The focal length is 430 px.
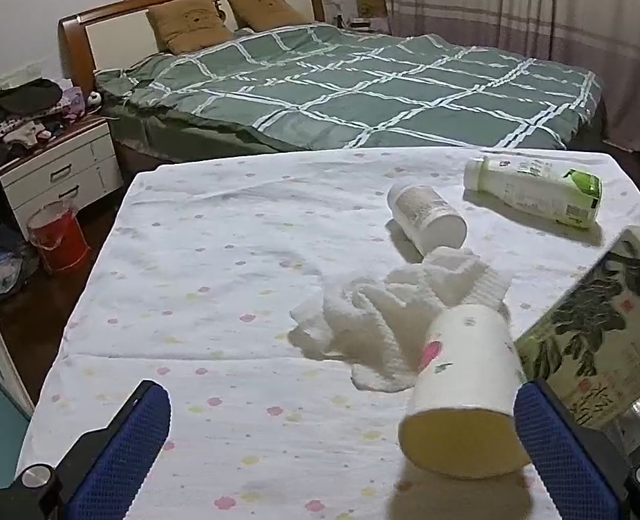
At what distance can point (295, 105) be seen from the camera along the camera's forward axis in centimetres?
133.7

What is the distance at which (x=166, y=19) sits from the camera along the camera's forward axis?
1989 mm

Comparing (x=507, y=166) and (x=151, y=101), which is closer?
(x=507, y=166)

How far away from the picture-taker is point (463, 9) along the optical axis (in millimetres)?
2738

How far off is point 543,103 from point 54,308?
6.504ft

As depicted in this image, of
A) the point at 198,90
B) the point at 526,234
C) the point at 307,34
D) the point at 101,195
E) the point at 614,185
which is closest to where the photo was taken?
the point at 526,234

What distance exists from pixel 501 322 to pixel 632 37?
10.183 feet

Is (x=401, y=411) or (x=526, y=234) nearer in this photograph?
(x=401, y=411)

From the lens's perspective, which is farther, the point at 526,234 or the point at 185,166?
the point at 185,166

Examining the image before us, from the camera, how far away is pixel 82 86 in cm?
184.0

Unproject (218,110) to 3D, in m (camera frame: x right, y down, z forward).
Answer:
(-0.350, -0.512, 1.372)

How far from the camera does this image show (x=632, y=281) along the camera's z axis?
156 millimetres

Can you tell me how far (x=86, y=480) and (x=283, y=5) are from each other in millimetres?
2954

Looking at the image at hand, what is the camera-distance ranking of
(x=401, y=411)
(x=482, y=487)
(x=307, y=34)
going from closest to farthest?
1. (x=482, y=487)
2. (x=401, y=411)
3. (x=307, y=34)

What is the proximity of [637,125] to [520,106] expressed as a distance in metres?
1.957

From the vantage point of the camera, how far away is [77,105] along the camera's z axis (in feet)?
5.744

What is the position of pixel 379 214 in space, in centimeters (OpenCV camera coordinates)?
(6.0, -4.7, 43.0)

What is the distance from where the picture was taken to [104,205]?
1.958 m

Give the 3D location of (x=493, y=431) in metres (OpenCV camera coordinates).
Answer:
(0.082, 0.082, 0.179)

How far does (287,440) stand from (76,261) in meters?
1.771

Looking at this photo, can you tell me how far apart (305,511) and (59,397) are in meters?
0.201

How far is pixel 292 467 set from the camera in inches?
8.75

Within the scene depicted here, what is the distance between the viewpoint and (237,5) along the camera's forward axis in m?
2.310
